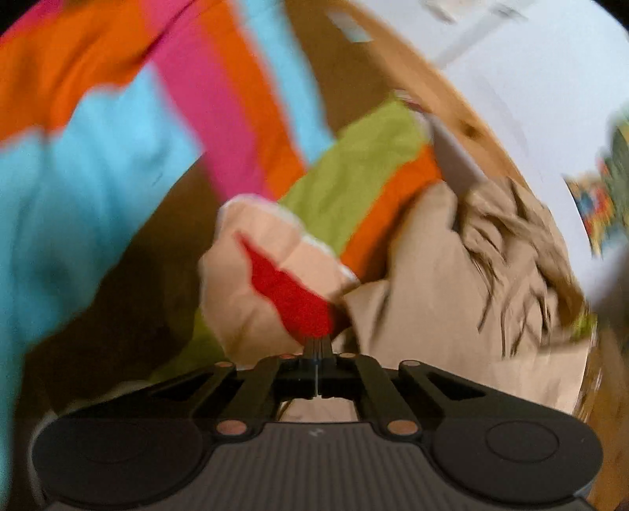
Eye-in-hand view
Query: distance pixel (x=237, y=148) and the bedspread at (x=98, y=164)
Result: around 8.5 centimeters
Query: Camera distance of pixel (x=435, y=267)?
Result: around 27.6 centimeters
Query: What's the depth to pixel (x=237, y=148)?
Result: around 15.5 centimeters
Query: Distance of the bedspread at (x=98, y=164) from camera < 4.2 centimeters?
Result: no
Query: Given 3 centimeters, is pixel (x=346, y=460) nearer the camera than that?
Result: no
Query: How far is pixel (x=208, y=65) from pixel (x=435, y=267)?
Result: around 25.8 centimeters
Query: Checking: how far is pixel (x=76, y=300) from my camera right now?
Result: around 8.1 centimeters
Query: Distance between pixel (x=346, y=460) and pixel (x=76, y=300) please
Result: around 10.5 centimeters
